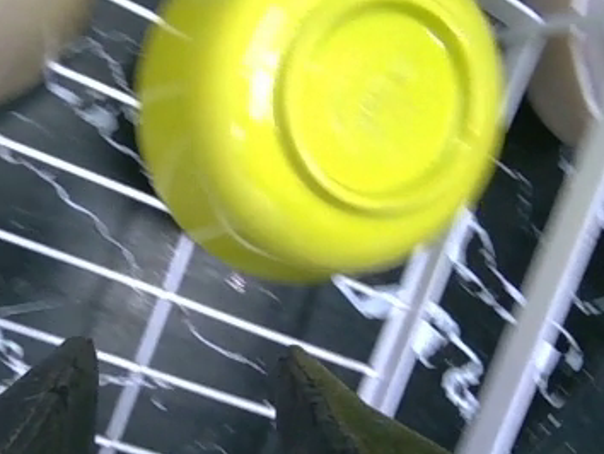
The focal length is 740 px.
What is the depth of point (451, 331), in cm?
32.3
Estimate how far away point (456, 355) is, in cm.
32.5
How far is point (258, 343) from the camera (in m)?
0.30
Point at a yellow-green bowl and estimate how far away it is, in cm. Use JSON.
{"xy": [321, 81], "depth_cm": 19.0}
